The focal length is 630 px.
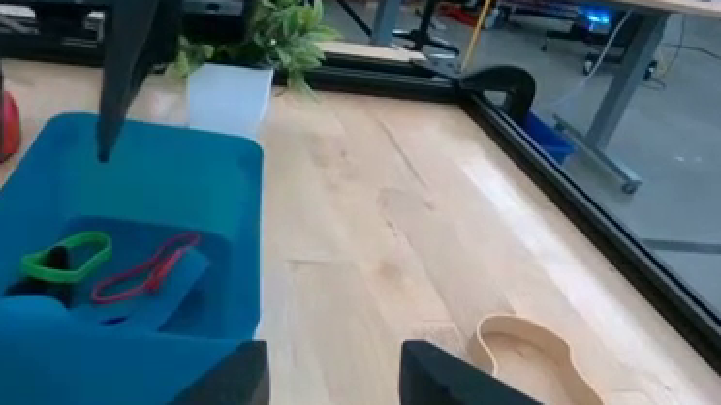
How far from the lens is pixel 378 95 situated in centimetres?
71.4

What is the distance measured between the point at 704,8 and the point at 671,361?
2.630m

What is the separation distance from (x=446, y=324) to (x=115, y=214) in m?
0.221

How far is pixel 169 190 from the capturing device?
0.394m

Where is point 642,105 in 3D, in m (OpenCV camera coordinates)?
(1.677, -0.572, 4.121)

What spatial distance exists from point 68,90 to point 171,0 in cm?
33.7

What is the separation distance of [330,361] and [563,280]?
20.8cm

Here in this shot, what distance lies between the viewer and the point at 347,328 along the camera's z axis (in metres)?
0.359

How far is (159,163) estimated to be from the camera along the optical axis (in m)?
0.385

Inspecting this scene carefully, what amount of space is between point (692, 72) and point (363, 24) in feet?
9.876

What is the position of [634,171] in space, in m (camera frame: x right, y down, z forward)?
(1.247, -0.133, 3.119)

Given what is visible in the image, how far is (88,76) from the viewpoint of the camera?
0.584 meters

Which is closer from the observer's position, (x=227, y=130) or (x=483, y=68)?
(x=227, y=130)

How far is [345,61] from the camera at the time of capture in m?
0.733

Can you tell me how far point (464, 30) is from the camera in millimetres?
3933

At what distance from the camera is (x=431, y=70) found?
76.1cm

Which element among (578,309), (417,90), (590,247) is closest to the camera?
(578,309)

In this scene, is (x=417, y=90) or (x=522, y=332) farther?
(x=417, y=90)

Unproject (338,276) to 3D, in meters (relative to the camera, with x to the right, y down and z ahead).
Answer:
(-0.015, 0.047, 0.401)

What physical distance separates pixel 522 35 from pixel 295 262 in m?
4.685

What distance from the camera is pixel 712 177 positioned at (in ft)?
10.865

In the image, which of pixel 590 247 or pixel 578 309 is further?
pixel 590 247

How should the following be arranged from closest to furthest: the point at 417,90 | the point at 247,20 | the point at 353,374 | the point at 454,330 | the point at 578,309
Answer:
the point at 247,20
the point at 353,374
the point at 454,330
the point at 578,309
the point at 417,90
